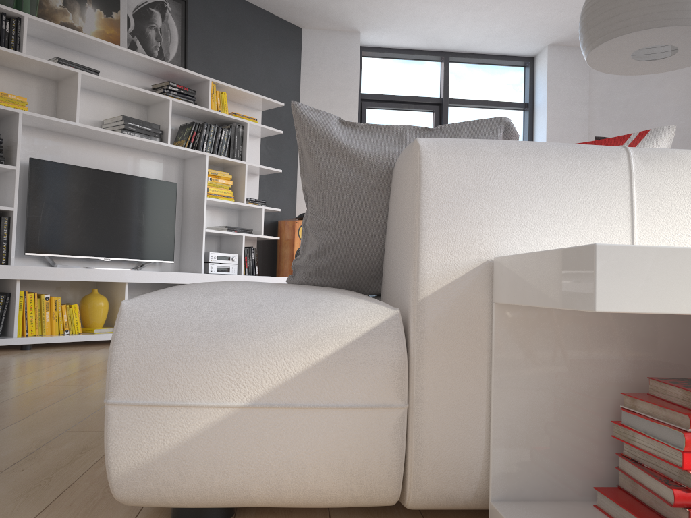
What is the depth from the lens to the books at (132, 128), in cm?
439.6
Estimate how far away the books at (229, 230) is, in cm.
506.2
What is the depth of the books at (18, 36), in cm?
373.5
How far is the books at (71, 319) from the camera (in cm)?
388.7
